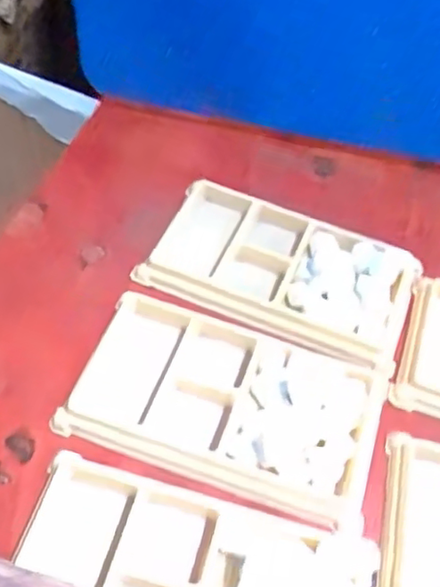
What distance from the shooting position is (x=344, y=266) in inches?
12.76

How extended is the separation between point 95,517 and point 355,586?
109 millimetres

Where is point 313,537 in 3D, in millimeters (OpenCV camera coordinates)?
(37, 96, 238)

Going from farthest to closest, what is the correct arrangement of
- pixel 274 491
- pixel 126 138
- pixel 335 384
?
1. pixel 126 138
2. pixel 335 384
3. pixel 274 491

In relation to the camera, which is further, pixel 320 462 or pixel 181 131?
pixel 181 131

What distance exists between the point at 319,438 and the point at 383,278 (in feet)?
0.331

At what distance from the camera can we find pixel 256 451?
0.259m

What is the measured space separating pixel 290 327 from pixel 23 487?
144 millimetres

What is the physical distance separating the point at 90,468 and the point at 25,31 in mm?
1320

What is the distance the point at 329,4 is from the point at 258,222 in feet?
0.409

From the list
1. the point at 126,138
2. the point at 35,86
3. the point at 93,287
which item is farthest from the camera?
the point at 35,86

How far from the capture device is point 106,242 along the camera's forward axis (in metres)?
0.337

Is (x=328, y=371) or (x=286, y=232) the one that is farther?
(x=286, y=232)

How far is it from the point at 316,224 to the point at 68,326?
0.481 feet

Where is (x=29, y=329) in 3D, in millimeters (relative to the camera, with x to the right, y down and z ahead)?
(-94, 18, 308)

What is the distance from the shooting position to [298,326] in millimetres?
309

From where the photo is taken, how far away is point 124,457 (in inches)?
10.36

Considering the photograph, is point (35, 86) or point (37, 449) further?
point (35, 86)

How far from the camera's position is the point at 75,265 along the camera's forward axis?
32.8cm

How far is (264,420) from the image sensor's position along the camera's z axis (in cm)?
27.1

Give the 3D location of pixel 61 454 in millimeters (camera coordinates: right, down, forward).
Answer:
(-66, 68, 256)

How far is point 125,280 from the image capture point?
1.068ft

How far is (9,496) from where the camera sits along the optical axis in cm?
25.1
